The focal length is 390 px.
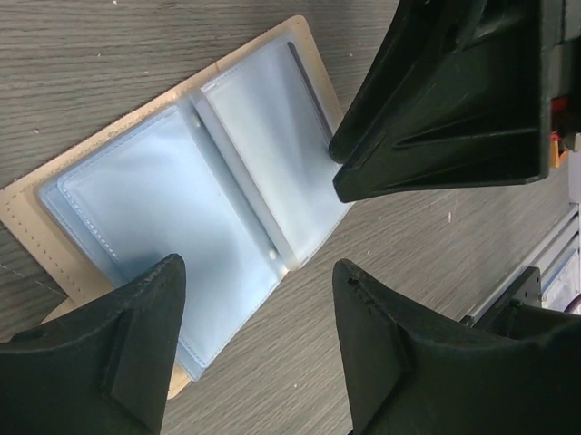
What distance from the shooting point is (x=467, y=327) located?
83mm

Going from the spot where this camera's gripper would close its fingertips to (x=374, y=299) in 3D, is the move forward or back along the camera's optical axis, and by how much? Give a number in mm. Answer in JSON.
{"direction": "back", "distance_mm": 49}

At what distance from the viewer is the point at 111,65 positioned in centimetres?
13.8

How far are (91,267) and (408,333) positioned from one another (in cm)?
11.3

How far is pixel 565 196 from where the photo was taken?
1.849ft

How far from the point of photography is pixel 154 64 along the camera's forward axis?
5.89 inches

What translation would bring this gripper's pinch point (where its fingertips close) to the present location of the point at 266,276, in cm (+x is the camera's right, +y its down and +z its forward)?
(0.1, 0.9, 3.7)

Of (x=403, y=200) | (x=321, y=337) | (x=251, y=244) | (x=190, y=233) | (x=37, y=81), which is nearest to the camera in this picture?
(x=37, y=81)

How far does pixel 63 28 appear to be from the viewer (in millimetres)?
127

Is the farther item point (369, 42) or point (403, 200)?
point (403, 200)

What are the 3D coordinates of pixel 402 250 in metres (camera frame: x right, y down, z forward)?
(0.078, 0.023, 0.280)

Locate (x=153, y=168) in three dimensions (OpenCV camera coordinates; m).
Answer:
(-0.052, -0.019, 0.146)

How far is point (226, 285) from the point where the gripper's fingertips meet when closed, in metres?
0.029

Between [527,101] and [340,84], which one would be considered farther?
[340,84]

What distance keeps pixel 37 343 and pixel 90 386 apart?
0.012 m

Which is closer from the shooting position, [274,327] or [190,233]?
[190,233]

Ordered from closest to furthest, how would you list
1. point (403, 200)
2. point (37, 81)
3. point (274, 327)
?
point (37, 81)
point (274, 327)
point (403, 200)

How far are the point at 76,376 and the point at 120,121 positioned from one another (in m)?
0.106

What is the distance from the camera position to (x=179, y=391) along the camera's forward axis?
0.160 m

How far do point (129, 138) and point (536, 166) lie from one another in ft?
0.487

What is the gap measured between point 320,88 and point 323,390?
0.562ft

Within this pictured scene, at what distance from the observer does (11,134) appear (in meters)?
0.118

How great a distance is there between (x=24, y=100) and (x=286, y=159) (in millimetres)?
111

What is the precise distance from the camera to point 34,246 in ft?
0.406

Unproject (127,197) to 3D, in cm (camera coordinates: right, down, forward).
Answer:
(-6.0, -0.8, 14.1)

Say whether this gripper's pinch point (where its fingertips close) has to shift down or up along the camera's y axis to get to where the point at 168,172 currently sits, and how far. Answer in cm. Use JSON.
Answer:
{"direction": "up", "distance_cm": 3.6}

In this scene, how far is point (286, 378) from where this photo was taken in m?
0.208
